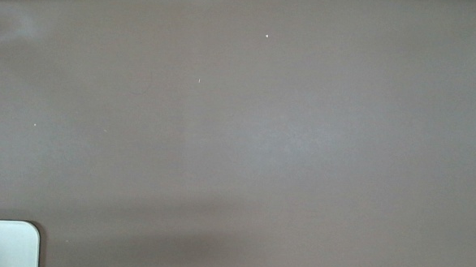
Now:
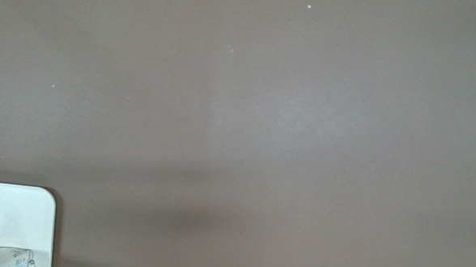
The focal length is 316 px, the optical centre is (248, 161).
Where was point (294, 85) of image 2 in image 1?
[259, 108]
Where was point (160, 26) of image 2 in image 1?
[132, 63]
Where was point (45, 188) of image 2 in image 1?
[29, 222]
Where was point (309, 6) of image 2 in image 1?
[266, 36]
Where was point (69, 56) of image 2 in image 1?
[49, 96]
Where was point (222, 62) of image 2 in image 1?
[190, 92]
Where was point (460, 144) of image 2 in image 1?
[420, 150]
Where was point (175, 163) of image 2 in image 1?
[152, 189]
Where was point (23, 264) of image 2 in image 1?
out of view
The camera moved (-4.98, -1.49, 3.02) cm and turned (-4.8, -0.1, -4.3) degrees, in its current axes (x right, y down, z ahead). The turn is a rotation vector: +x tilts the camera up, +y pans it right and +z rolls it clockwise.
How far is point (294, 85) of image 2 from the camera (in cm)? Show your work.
Same point in image 1: (259, 108)
Lens distortion: small
Corrected for the turn = (259, 108) rotated by (4.8, 0.1, 4.3) degrees = (265, 81)
Shift in x = 265 - 294 = -29 px
Pixels from centre = 265 - 248 = 17 px
Depth = (focal length × move right - pixels from centre × move ahead) / shift = (316 × (-4.98) - 17 × 3.02) / (-29) = (-1573.68 - 51.34) / (-29) = -1625.02 / (-29) = 56.0 cm
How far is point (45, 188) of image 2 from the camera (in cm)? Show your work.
Same point in image 1: (29, 222)
Lens distortion: small
Corrected for the turn = (29, 222) rotated by (4.8, 0.1, 4.3) degrees = (29, 179)
Shift in x = 29 - 45 = -16 px
Pixels from centre = 29 - 248 = -219 px
Depth = (focal length × move right - pixels from centre × move ahead) / shift = (316 × (-4.98) - (-219) × 3.02) / (-16) = (-1573.68 - (-661.38)) / (-16) = -912.3 / (-16) = 57.0 cm
